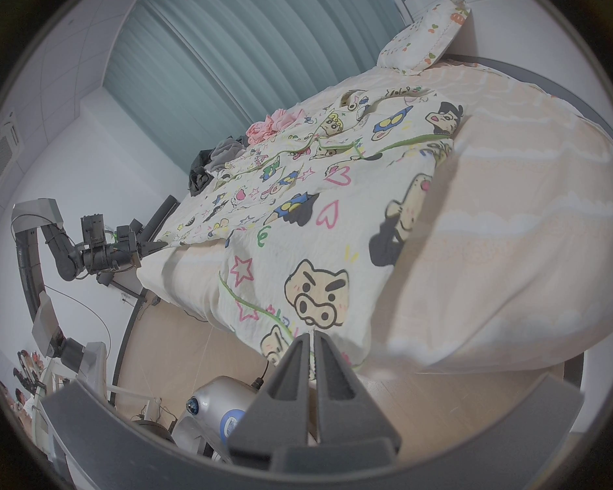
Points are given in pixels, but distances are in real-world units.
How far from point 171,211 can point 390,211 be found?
3022 mm

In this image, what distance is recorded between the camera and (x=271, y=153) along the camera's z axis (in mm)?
337

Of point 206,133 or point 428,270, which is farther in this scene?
point 206,133

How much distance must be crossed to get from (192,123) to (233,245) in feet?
8.20

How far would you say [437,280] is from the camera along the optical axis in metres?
0.07

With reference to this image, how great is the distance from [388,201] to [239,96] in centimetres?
203.3

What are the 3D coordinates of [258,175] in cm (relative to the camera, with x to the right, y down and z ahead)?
(-9.0, -13.0, 30.0)

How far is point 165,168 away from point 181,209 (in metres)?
2.14

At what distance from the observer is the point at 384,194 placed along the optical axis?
0.326 feet

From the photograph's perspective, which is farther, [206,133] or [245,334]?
[206,133]

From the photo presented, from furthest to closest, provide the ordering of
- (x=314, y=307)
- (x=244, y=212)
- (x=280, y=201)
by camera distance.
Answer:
(x=244, y=212)
(x=280, y=201)
(x=314, y=307)

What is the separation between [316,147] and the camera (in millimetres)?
245

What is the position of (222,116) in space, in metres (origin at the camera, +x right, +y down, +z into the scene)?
(-0.945, -1.444, 1.498)

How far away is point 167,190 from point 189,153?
68.8 cm

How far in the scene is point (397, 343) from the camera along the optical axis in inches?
2.98

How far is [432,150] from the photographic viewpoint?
0.09 meters

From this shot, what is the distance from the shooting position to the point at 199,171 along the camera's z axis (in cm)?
71.1

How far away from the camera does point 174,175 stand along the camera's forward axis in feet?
7.17

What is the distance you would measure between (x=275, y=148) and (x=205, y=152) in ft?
2.39

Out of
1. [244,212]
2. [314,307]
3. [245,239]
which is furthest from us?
[244,212]

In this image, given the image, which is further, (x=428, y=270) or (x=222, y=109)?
(x=222, y=109)

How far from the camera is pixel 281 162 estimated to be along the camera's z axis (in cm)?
26.8

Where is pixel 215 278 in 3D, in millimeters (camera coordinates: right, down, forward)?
(-111, 40, 190)
